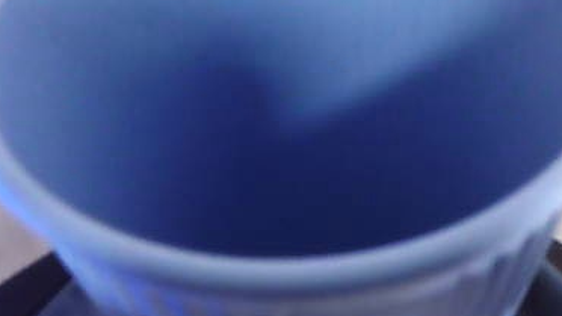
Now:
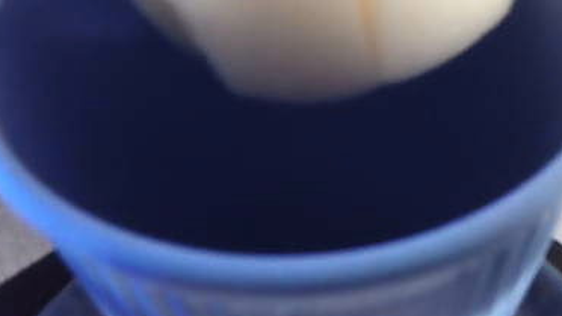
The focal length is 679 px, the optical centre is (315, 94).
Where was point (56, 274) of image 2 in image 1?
on the gripper
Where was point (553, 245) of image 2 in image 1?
on the gripper
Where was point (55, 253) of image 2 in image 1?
on the gripper
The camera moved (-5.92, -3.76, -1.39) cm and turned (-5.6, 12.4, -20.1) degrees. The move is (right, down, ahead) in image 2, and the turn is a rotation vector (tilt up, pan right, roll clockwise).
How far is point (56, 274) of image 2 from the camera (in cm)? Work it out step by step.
In image 1: it moves with the camera, so can't triangulate
Depth by eye ≈ 10.0 cm
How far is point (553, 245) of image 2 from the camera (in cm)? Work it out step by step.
In image 1: it moves with the camera, so can't triangulate
Depth by eye ≈ 11.5 cm
